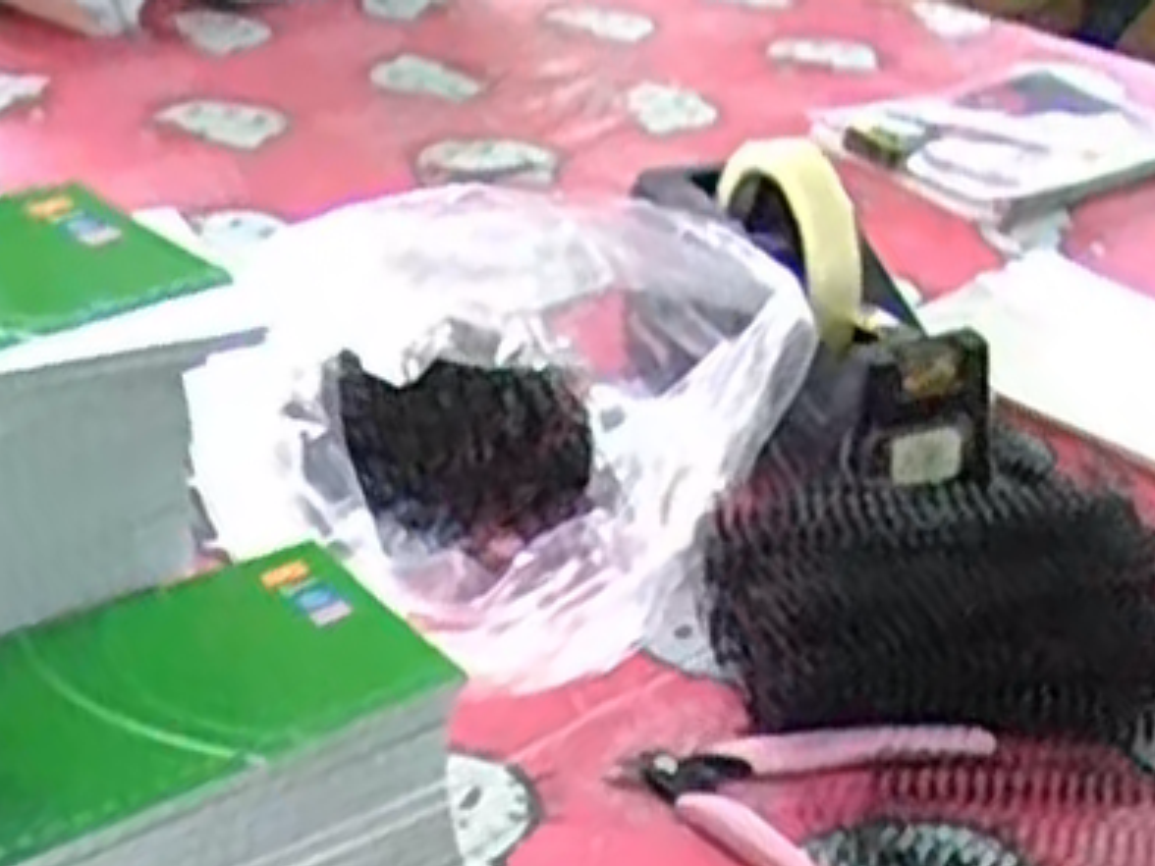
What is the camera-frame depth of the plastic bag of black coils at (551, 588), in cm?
66.4
